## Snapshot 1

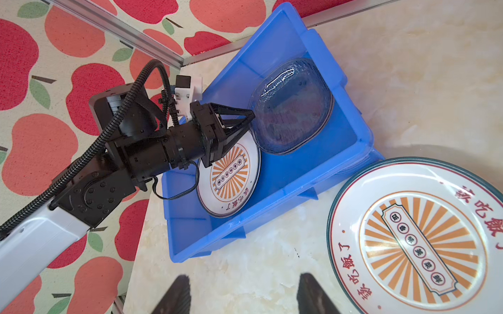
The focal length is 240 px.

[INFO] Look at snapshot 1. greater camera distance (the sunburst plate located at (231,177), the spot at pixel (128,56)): The spot at pixel (128,56)
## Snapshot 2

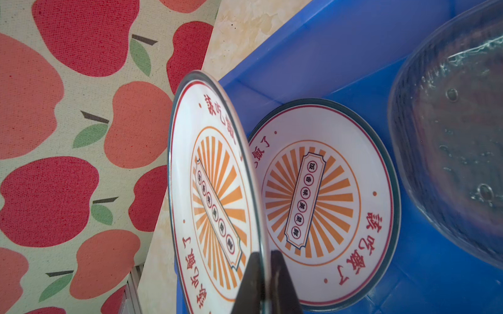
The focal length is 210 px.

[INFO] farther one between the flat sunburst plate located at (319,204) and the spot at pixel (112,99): The spot at pixel (112,99)
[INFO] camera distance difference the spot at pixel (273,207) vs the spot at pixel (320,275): 5.0 cm
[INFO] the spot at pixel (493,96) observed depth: 11.6 cm
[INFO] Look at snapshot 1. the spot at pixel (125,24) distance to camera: 64.3 cm
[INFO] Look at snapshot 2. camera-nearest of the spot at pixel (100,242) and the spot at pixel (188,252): The spot at pixel (188,252)
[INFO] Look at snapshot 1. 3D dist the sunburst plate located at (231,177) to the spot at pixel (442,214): 31.7 cm
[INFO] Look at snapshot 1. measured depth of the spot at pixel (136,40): 68.0 cm
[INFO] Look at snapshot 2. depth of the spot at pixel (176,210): 22.2 cm
